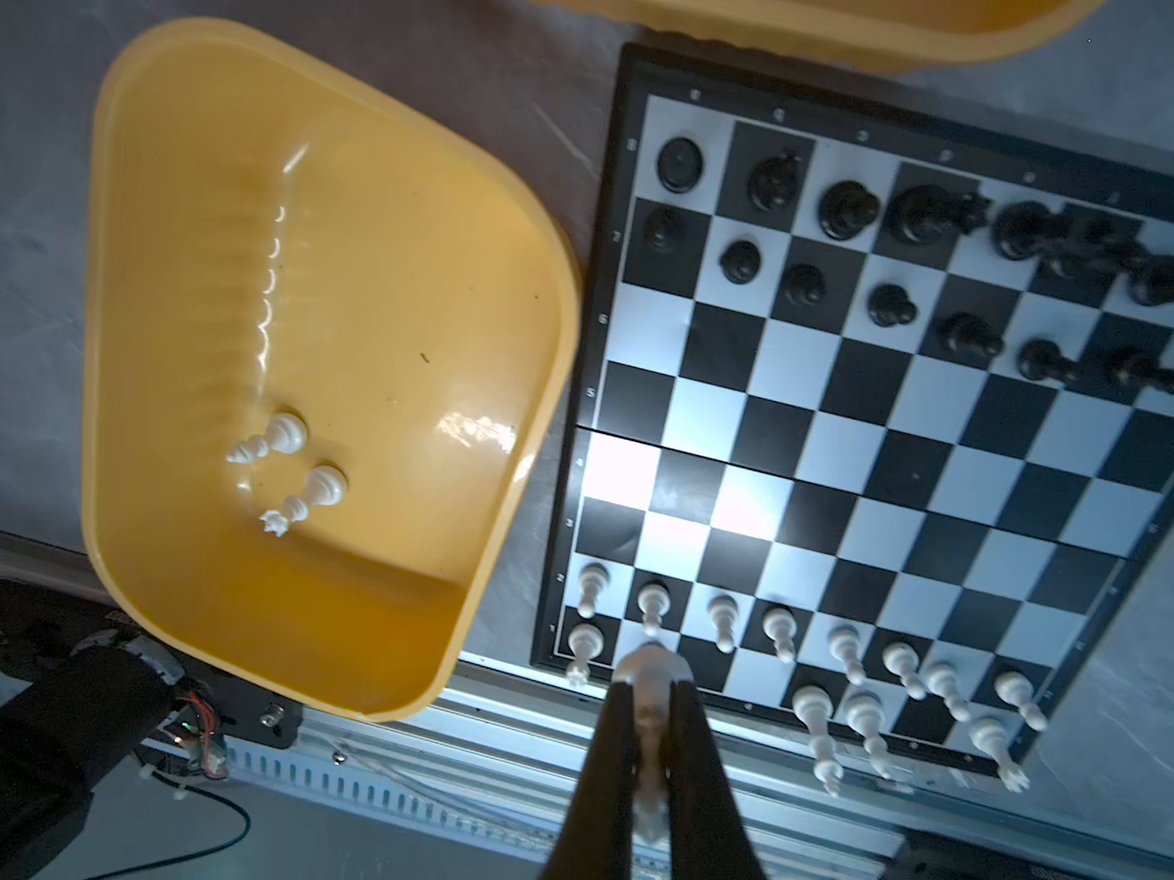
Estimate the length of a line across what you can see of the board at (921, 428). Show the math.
Actual span ≈ 22.7 cm
Endpoints: (857, 690), (995, 133)
Span in pixels = √((995 - 857)² + (690 - 133)²) = 574 px
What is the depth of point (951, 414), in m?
0.216
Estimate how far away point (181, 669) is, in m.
0.315
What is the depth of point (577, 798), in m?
0.066
